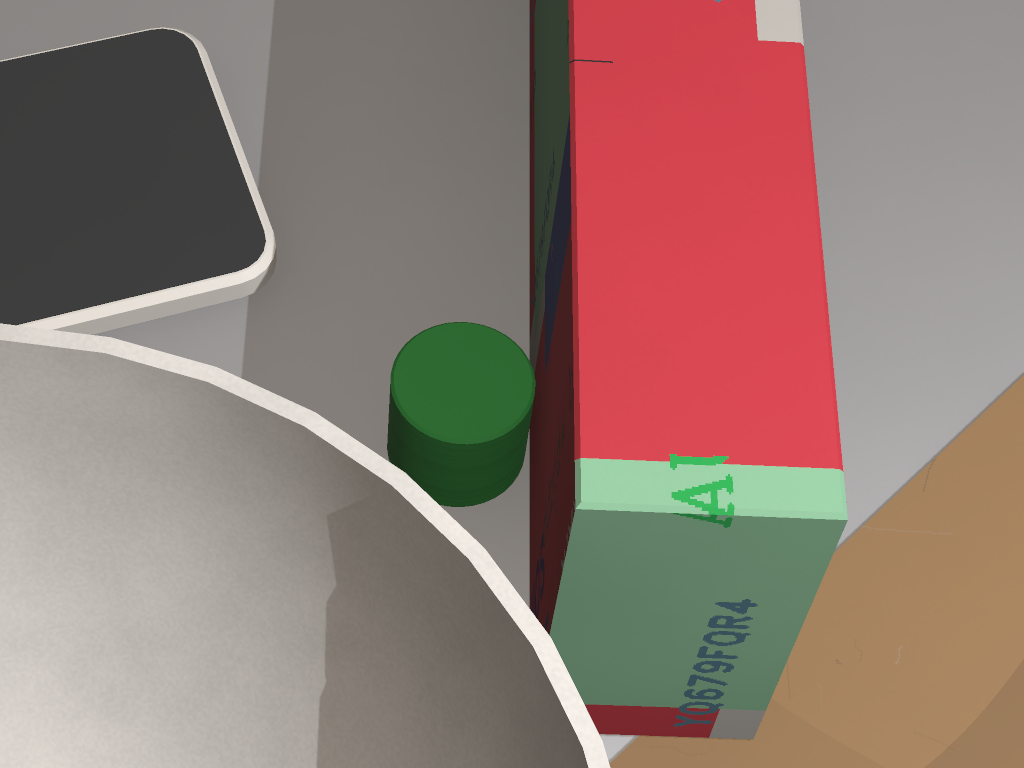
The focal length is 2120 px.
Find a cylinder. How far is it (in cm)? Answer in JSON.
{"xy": [460, 412], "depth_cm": 39.0}
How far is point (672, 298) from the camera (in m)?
0.334
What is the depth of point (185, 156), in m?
0.438
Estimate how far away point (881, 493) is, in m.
0.417
